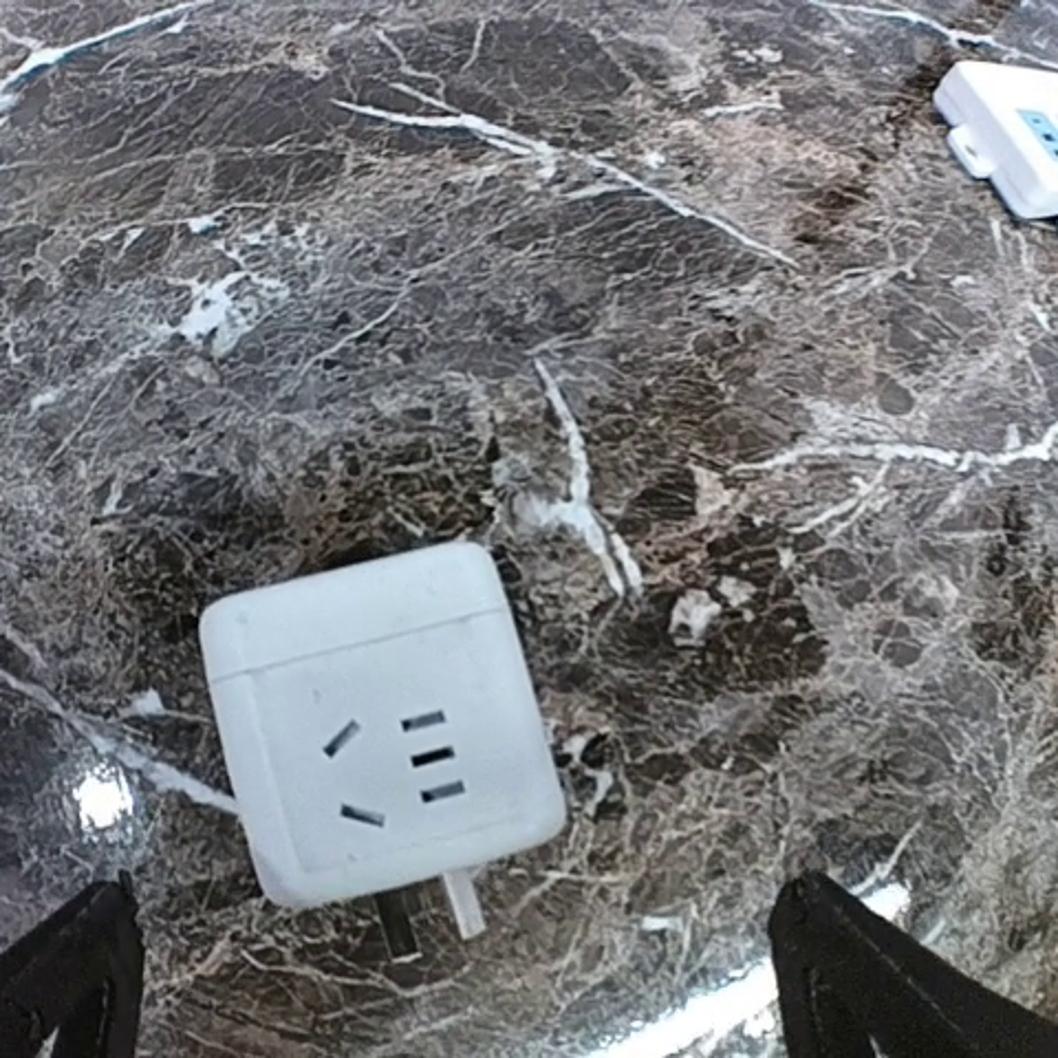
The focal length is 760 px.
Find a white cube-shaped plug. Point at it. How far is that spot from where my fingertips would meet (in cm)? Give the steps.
Where the fingertips would meet: pixel (467, 932), depth ≈ 9.2 cm
White cube-shaped plug: pixel (382, 728), depth ≈ 12.6 cm
Forward = object depth - fingertip depth = 12.6 - 9.2 = 3.4 cm
Right of the fingertips ≈ -1.4 cm
Down from the fingertips ≈ -2.1 cm
Distance = √(forward² + right² + down²) = √(3.4² + (-1.4)² + (-2.1)²) = 4.2 cm
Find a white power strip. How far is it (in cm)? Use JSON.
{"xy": [1052, 137], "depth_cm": 24.4}
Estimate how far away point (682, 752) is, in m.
0.185
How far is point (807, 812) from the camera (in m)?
0.183
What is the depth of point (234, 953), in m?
0.161
